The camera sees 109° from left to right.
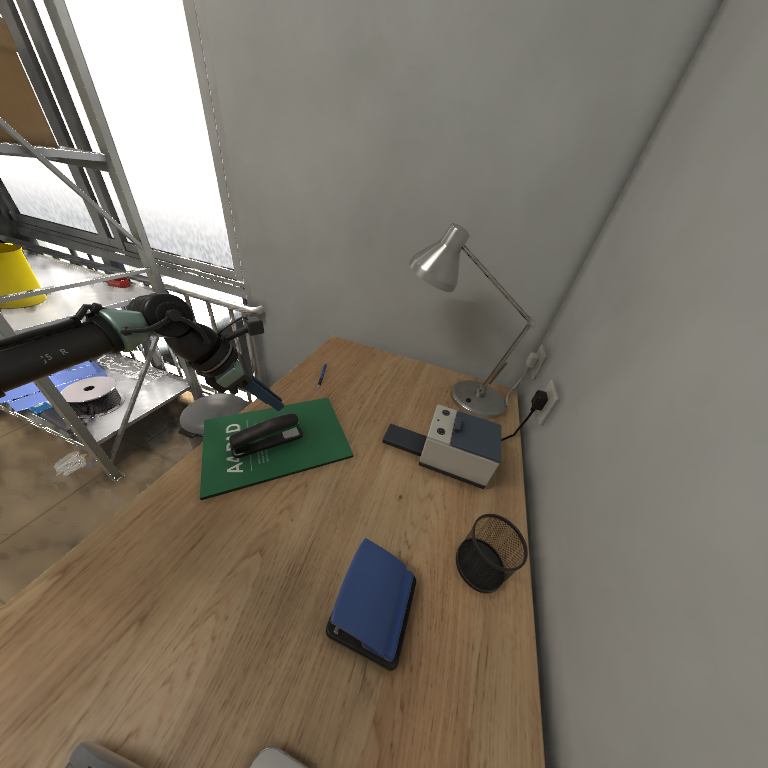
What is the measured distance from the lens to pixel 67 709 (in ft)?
0.999

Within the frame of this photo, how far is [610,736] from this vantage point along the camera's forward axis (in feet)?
0.873

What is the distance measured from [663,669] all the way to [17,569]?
172.8 centimetres

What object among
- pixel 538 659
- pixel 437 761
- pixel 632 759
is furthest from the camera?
pixel 538 659

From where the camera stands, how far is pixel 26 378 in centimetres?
27.6

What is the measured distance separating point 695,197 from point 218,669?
2.944ft

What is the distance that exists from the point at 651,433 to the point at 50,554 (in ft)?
5.815

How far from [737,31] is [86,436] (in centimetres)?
197.7

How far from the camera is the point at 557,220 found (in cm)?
70.2

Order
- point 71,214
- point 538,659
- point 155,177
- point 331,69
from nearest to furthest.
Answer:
point 538,659, point 331,69, point 155,177, point 71,214

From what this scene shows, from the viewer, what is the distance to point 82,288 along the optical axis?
1123mm

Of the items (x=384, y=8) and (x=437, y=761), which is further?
(x=384, y=8)

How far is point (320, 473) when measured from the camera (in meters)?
0.580

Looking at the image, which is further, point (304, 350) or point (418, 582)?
point (304, 350)

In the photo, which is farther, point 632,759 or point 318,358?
point 318,358

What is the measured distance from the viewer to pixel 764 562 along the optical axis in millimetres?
197

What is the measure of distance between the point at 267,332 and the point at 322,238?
523mm

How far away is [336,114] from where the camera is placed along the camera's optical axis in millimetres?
740

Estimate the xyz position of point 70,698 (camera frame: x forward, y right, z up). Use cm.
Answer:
(31.1, -35.6, -35.7)

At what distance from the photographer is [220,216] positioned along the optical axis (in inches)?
42.00

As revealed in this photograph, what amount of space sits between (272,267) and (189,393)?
1.175m

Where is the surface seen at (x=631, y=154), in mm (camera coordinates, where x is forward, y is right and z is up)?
(602, 544, 504)

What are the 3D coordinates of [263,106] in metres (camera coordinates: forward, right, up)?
(0.788, -0.347, 0.798)
